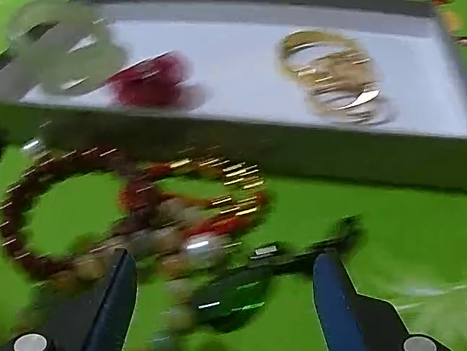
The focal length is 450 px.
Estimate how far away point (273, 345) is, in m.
0.143
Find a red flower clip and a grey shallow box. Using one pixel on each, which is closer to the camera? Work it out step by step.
Red flower clip: at (152, 80), depth ~ 24.1 cm
Grey shallow box: at (256, 149), depth ~ 20.1 cm
Comparison: 20.1 < 24.1
Answer: grey shallow box
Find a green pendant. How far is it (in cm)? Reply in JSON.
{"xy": [242, 297], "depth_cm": 15.7}
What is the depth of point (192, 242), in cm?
17.0
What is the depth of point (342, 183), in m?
0.201
